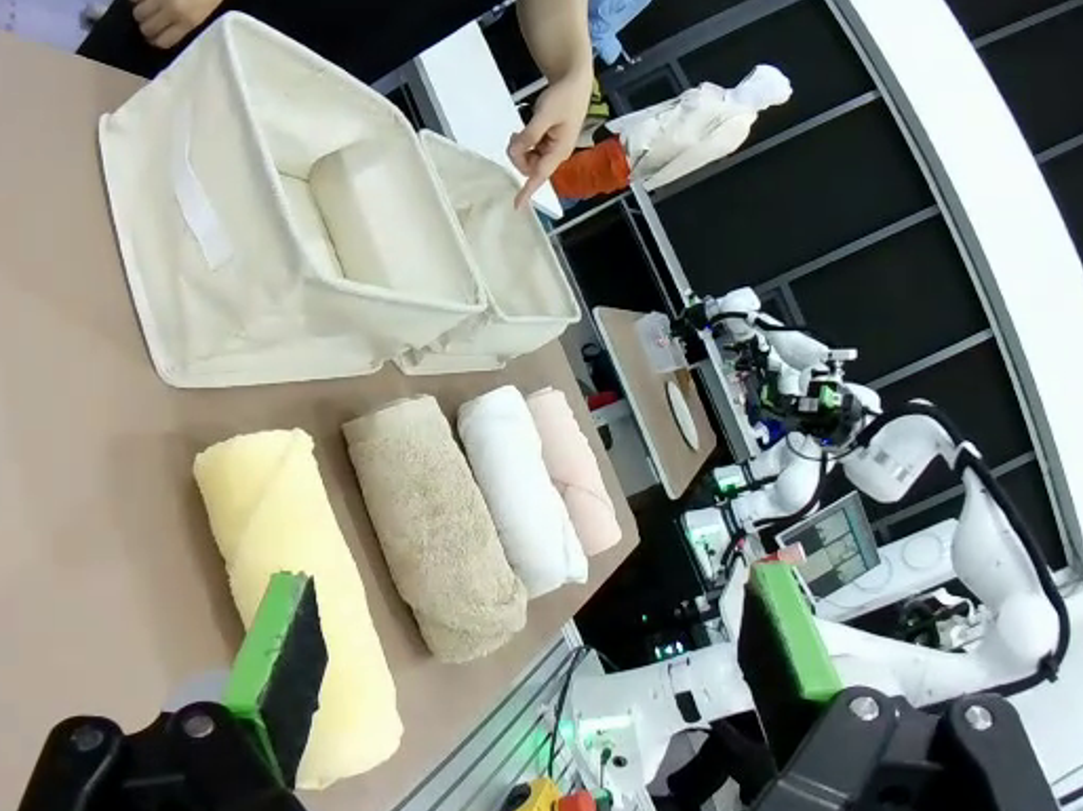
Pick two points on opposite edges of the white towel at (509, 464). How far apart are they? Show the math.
True size ≈ 20.8 cm
Opposite edges: (483, 396), (557, 587)
Apparent size = sqrt((557 - 483)^2 + (587 - 396)^2) = 205 px
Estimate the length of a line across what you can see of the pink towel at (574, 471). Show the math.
True size ≈ 20.7 cm
Opposite edges: (539, 393), (608, 547)
Apparent size = sqrt((608 - 539)^2 + (547 - 393)^2) = 169 px
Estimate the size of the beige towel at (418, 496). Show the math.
True size ≈ 20.3 cm
Opposite edges: (379, 409), (488, 651)
Apparent size = sqrt((488 - 379)^2 + (651 - 409)^2) = 265 px
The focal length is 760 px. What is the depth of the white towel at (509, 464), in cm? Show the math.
Depth = focal length * true size / apparent size = 760 * 20.8 / 205 = 77.1 cm
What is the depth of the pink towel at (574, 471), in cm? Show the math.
Depth = focal length * true size / apparent size = 760 * 20.7 / 169 = 93.1 cm
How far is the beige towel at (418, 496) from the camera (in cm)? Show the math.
Depth = focal length * true size / apparent size = 760 * 20.3 / 265 = 58.2 cm
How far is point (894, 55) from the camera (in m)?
3.51
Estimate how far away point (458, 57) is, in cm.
149.2
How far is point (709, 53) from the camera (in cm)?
406.2
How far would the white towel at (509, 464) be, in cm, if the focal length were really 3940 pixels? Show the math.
Depth = focal length * true size / apparent size = 3940 * 20.8 / 205 = 399.8 cm
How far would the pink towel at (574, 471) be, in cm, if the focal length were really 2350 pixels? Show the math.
Depth = focal length * true size / apparent size = 2350 * 20.7 / 169 = 287.8 cm
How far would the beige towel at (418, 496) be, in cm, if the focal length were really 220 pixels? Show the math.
Depth = focal length * true size / apparent size = 220 * 20.3 / 265 = 16.9 cm
